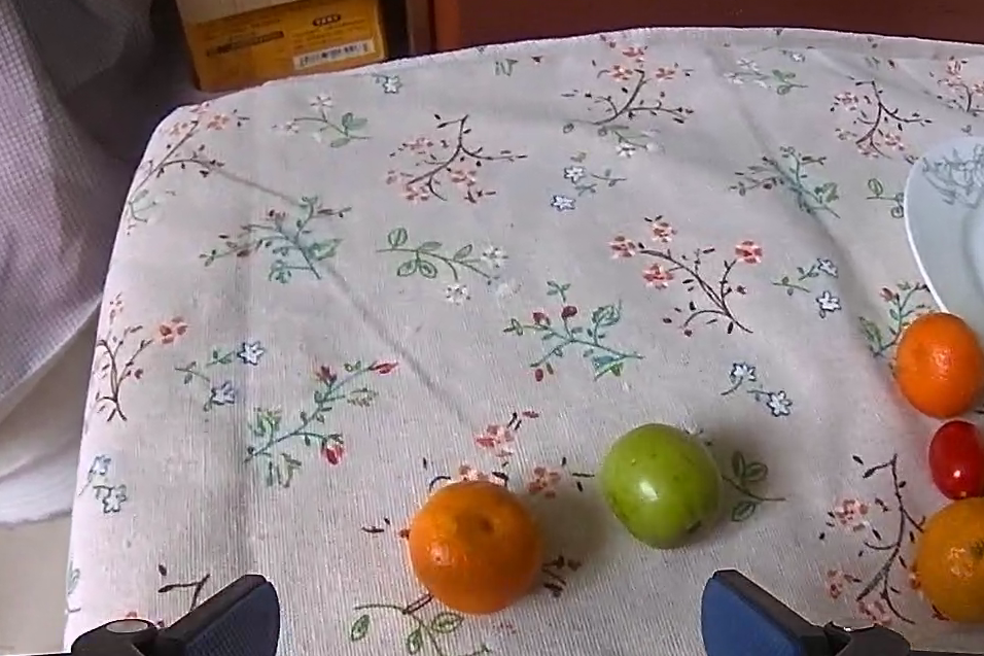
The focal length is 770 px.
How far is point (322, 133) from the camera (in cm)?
31.4
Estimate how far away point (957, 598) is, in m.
0.174
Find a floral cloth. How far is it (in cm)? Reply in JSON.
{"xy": [380, 285], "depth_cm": 26.2}
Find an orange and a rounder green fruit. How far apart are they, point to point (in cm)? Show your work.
Orange: pixel (471, 541), depth ≈ 17.8 cm
Rounder green fruit: pixel (660, 480), depth ≈ 18.7 cm
Gap in the image plane ≈ 4.8 cm
Depth gap = 18.7 - 17.8 = 0.9 cm
Distance = √(gap in the image plane² + depth gap²) = √(4.8² + 0.9²) = 4.9 cm
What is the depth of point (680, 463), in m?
0.188
